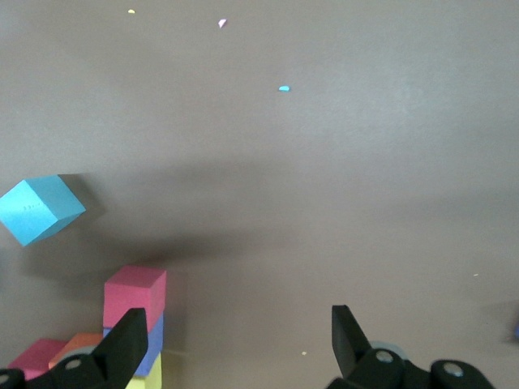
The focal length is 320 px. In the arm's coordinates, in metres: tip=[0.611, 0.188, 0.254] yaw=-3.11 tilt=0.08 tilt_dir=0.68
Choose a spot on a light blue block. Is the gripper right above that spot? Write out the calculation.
Light blue block: at (40, 206)
Spot straight below the gripper: (264, 208)
Offset right in the image ≈ -0.260 m
Offset up in the image ≈ 0.016 m
Image right, in the arm's axes = (cos(yaw), sin(yaw)) = (cos(-3.11), sin(-3.11)) = (-1.000, -0.032)
Image up, in the arm's axes = (-sin(yaw), cos(yaw)) = (0.032, -1.000)
Move = offset right × image right + offset up × image up = -0.260 × (-1.000, -0.032) + 0.016 × (0.032, -1.000) = (0.261, -0.008) m
Target = tip + move = (0.611, 0.188) + (0.261, -0.008) = (0.872, 0.180) m
Length of the move = √(0.261² + (-0.008)²) = 0.261 m
Lined up (within 0.02 m)? 0.261 ≥ 0.02, so no
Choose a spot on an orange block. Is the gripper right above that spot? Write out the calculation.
Orange block: at (83, 340)
Spot straight below the gripper: (264, 208)
Offset right in the image ≈ -0.260 m
Offset up in the image ≈ -0.190 m
Image right, in the arm's axes = (cos(yaw), sin(yaw)) = (cos(-3.11), sin(-3.11)) = (-1.000, -0.032)
Image up, in the arm's axes = (-sin(yaw), cos(yaw)) = (0.032, -1.000)
Move = offset right × image right + offset up × image up = -0.260 × (-1.000, -0.032) + (-0.190) × (0.032, -1.000) = (0.254, 0.198) m
Target = tip + move = (0.611, 0.188) + (0.254, 0.198) = (0.865, 0.386) m
Length of the move = √(0.254² + 0.198²) = 0.322 m
Lined up (within 0.02 m)? 0.322 ≥ 0.02, so no
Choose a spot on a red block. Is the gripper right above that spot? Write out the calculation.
Red block: at (138, 287)
Spot straight below the gripper: (264, 208)
Offset right in the image ≈ -0.151 m
Offset up in the image ≈ -0.084 m
Image right, in the arm's axes = (cos(yaw), sin(yaw)) = (cos(-3.11), sin(-3.11)) = (-1.000, -0.032)
Image up, in the arm's axes = (-sin(yaw), cos(yaw)) = (0.032, -1.000)
Move = offset right × image right + offset up × image up = -0.151 × (-1.000, -0.032) + (-0.084) × (0.032, -1.000) = (0.148, 0.089) m
Target = tip + move = (0.611, 0.188) + (0.148, 0.089) = (0.759, 0.277) m
Length of the move = √(0.148² + 0.089²) = 0.173 m
Lined up (within 0.02 m)? 0.173 ≥ 0.02, so no
